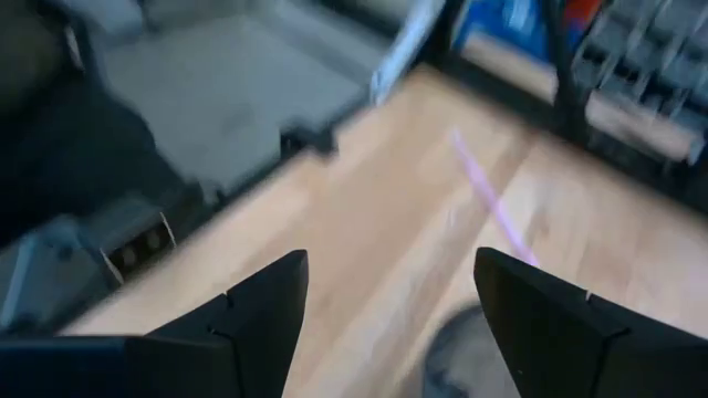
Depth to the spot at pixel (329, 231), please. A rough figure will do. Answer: ~0.31 metres.
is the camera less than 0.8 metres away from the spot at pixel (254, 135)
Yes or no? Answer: No.
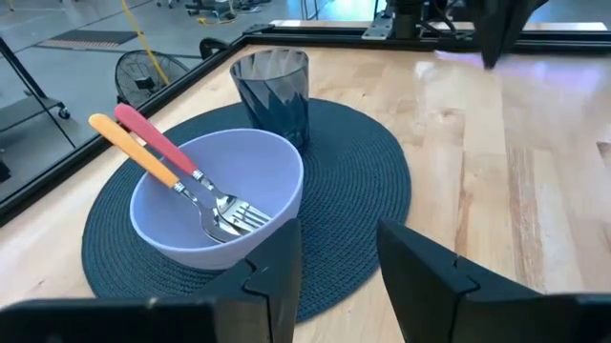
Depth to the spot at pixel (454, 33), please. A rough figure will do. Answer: ~0.58 metres.
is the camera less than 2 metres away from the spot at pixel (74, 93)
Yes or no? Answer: No.
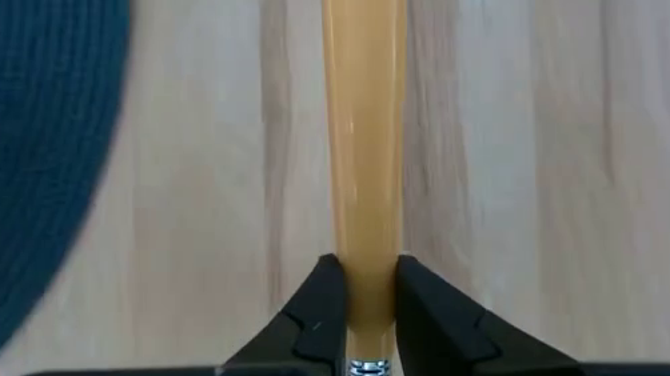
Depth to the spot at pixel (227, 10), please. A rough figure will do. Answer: ~0.14 metres.
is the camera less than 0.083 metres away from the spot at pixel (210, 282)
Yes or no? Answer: No.
